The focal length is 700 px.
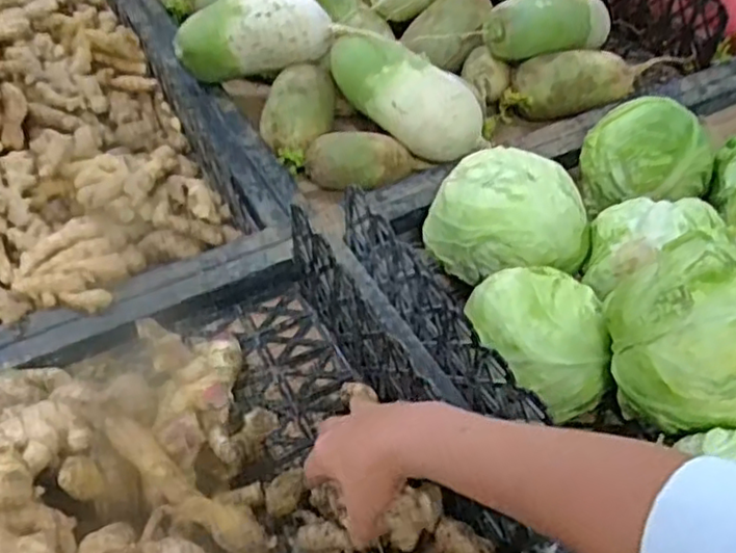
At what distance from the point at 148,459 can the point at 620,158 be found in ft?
1.80

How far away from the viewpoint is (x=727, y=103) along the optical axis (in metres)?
0.96

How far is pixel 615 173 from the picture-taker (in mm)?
752

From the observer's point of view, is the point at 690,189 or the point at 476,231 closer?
the point at 476,231

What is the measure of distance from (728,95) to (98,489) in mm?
913

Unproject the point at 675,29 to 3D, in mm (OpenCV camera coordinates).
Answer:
(455, -366, 1038)

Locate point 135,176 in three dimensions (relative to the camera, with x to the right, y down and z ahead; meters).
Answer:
(-0.252, -0.109, 0.760)

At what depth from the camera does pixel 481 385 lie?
22.65 inches

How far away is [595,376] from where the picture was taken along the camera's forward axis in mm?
555

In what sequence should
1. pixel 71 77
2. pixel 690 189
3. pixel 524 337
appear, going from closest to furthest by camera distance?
pixel 524 337 → pixel 690 189 → pixel 71 77

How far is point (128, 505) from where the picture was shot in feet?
1.78

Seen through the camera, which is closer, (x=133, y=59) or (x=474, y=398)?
(x=474, y=398)

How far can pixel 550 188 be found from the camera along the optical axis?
67.0 cm

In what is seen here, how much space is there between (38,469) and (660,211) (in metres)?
0.56

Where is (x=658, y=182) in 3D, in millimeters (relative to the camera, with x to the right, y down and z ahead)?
(307, -99, 739)

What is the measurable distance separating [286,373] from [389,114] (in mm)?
344

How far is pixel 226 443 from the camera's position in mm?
568

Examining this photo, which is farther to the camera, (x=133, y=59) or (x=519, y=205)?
(x=133, y=59)

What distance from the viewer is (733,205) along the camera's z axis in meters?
0.65

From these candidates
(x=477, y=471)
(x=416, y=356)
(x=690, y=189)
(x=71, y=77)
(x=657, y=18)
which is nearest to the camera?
(x=477, y=471)

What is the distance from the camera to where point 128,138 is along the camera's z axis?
0.85 meters

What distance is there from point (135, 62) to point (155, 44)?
0.494 feet

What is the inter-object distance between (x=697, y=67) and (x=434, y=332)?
66.7 centimetres
